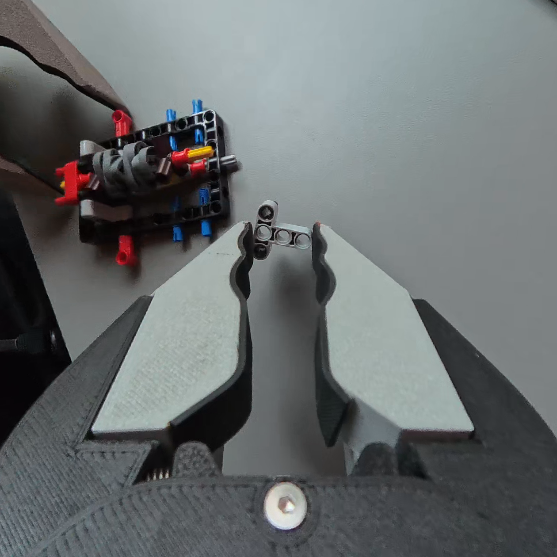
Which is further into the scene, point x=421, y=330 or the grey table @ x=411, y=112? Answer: grey table @ x=411, y=112
